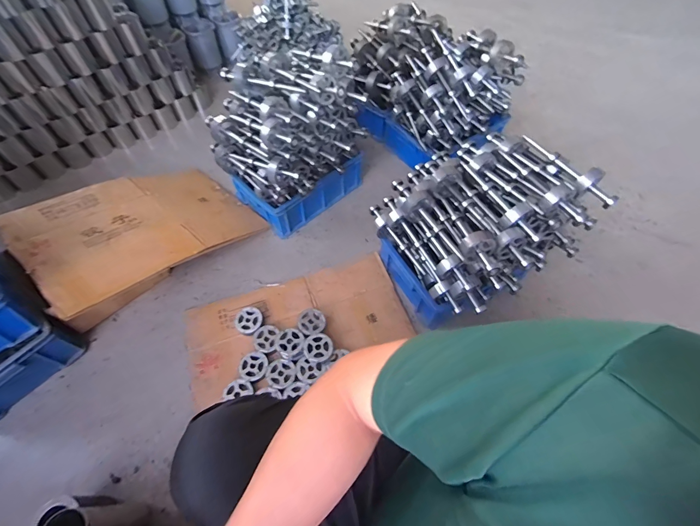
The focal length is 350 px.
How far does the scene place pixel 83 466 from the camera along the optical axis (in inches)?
31.92

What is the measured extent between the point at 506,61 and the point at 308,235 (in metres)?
0.820

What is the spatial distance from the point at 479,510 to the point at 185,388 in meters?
0.911

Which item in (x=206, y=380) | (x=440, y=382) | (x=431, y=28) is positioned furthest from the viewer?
(x=431, y=28)

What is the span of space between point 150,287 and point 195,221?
0.247 m

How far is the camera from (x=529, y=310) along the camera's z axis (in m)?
1.051

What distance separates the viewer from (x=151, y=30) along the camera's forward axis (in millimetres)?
1501

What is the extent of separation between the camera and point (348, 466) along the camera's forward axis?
34.6cm

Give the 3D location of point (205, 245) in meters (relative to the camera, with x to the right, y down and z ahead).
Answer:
(-0.432, -0.051, 1.029)

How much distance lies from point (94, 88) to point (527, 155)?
1496 millimetres

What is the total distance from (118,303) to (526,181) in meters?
1.163

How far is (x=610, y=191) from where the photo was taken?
4.340ft

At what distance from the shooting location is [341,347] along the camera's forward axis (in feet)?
3.181

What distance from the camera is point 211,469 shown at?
0.408 metres

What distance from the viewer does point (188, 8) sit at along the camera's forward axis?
1.569 metres

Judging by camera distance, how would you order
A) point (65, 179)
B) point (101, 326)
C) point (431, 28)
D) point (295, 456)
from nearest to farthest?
point (295, 456) → point (101, 326) → point (431, 28) → point (65, 179)

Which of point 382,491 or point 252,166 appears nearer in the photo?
point 382,491

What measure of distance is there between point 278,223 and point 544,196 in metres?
0.759

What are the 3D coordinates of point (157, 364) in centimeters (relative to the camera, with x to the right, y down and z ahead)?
(-52.6, 27.7, 94.4)

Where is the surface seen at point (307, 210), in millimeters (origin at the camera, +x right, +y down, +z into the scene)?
(-148, -181, 1189)

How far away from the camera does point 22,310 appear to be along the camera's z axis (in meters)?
0.804

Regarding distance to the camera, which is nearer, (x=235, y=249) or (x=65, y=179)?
(x=235, y=249)

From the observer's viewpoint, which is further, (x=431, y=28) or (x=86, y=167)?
(x=86, y=167)
